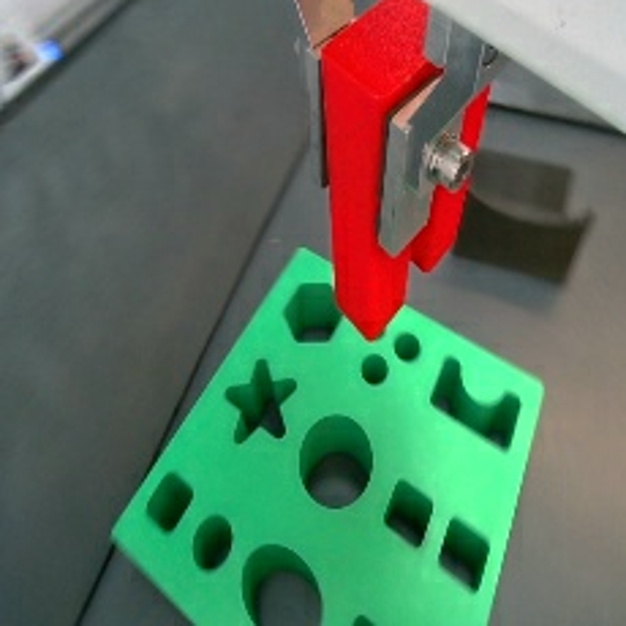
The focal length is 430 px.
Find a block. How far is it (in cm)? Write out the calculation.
Location: (425, 434)
Opposite edges: (195, 405), (499, 575)
Size in the image = sqrt((499 - 195)^2 + (575 - 405)^2) = 348 px
Real size ≈ 23.0 cm
Distance = focal length * real size / size in the image = 430 * 23.0 / 348 = 28.4 cm
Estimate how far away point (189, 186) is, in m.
0.43
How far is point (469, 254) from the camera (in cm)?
45.7
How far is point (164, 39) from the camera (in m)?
0.44
